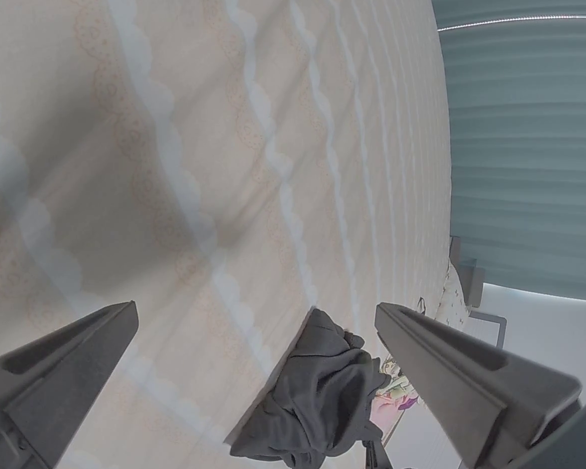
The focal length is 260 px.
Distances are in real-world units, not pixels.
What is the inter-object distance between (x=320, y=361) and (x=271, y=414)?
6.8 cm

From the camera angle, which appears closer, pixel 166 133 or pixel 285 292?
pixel 166 133

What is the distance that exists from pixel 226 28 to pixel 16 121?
0.130 m

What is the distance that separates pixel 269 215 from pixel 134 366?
0.444 ft

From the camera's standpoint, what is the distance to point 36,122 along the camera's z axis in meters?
0.068

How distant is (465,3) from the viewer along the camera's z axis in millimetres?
846

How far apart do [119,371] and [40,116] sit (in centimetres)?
13.9

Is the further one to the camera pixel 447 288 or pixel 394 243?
pixel 447 288

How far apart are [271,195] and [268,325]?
0.112 metres

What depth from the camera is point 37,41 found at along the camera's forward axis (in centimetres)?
5.6

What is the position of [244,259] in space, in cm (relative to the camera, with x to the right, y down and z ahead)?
(-3.4, 1.8, 18.4)

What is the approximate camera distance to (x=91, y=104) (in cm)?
8.4

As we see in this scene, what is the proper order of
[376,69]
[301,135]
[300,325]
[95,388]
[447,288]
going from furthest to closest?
[447,288], [376,69], [300,325], [301,135], [95,388]

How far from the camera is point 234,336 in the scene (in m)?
0.192

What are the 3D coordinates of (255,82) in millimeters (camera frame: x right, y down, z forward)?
(-24, -102, 156)

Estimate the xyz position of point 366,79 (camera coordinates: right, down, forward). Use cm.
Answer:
(9.9, -19.0, 29.0)

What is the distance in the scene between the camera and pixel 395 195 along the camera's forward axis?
0.437m

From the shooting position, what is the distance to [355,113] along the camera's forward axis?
27.7 centimetres

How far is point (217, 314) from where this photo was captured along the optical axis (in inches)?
6.85

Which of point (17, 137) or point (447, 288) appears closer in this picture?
point (17, 137)

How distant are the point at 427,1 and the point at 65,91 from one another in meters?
1.207

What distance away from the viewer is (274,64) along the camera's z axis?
0.165 metres

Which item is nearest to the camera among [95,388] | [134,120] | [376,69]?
[95,388]
